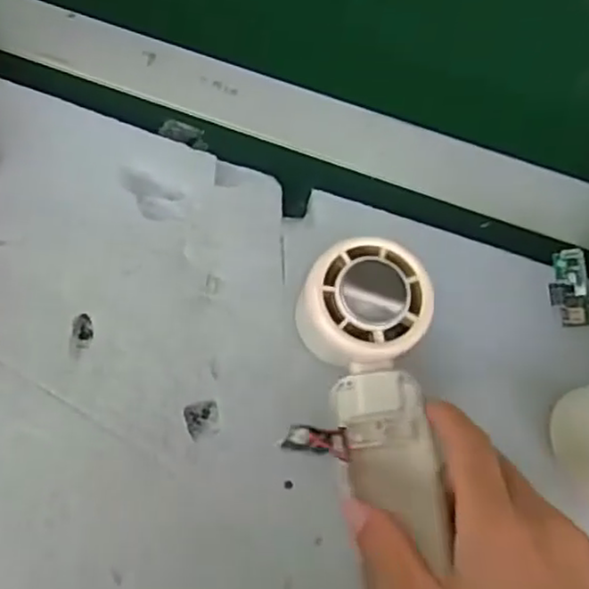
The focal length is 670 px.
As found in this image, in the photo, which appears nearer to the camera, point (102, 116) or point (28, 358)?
point (28, 358)

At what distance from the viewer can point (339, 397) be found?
0.320 metres

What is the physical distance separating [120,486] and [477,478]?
0.526 feet

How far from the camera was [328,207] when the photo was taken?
1.233ft

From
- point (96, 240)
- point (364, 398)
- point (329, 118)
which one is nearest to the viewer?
point (364, 398)

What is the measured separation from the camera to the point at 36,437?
32.2 centimetres

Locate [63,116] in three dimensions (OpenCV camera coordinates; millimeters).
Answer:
(-132, -101, 359)

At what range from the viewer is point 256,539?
0.330 meters

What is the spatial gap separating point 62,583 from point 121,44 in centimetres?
29.3

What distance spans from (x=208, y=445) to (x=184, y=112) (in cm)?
18.8

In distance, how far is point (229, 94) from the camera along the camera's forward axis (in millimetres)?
389

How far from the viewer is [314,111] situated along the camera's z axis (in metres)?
0.391

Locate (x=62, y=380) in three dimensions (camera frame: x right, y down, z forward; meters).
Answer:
(-0.117, 0.042, 0.331)

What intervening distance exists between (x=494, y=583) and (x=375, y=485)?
0.214 ft

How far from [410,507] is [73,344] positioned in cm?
17.6

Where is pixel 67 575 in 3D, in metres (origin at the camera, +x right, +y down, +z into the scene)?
(-0.105, 0.126, 0.312)

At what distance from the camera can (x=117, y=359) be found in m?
0.338

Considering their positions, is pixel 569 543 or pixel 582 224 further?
pixel 582 224

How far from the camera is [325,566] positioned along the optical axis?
33.1 cm

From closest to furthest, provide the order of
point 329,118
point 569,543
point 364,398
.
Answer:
point 569,543 < point 364,398 < point 329,118

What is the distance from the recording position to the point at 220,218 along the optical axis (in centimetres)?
36.1

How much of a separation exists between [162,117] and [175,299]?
0.112 m

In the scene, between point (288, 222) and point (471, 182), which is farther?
point (471, 182)
